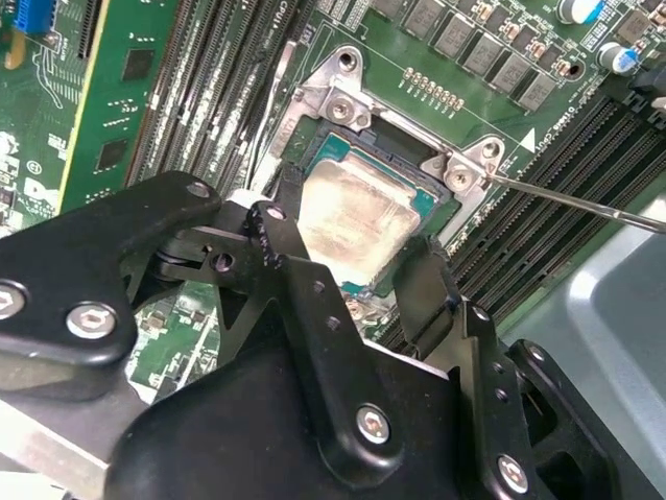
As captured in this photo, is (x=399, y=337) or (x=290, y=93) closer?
(x=290, y=93)

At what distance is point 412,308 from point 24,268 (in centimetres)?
10.5

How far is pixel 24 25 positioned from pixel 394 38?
0.346 ft

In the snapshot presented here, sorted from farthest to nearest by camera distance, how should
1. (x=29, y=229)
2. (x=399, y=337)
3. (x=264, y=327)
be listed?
(x=399, y=337) > (x=264, y=327) > (x=29, y=229)

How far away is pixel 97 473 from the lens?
53 millimetres

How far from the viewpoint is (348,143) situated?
13.6 cm

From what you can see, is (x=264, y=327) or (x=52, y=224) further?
(x=264, y=327)

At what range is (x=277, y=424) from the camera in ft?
0.203

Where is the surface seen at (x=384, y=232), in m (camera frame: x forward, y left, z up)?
(0.148, -0.018, 0.006)

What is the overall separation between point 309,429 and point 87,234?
51mm

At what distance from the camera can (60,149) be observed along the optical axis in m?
0.146

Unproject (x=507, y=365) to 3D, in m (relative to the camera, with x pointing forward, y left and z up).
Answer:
(0.096, -0.041, -0.027)

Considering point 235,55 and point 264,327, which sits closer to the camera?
point 264,327

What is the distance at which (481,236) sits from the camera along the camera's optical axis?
0.512ft

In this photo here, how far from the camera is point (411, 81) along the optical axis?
12.8 cm

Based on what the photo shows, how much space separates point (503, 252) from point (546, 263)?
0.76 inches

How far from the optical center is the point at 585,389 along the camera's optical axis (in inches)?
5.59

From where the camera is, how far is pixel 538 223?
153mm

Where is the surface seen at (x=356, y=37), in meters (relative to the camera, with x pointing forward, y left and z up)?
(0.122, -0.007, 0.063)

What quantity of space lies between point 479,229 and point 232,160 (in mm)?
94

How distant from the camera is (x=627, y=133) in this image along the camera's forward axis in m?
0.133

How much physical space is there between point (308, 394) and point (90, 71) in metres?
0.091

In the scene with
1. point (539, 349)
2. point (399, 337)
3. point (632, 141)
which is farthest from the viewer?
point (399, 337)
